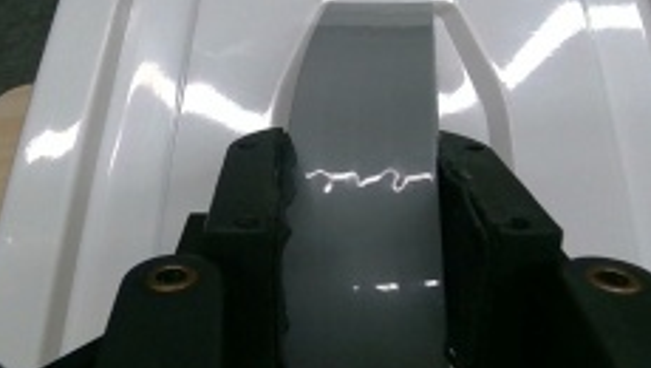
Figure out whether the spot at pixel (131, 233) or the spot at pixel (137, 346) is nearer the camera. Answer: the spot at pixel (137, 346)
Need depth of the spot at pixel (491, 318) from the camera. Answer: Looks like 3 inches.
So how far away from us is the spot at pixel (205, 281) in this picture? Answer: 3 inches from the camera.
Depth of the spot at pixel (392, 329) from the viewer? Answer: The camera is 3 inches from the spot at pixel (392, 329).
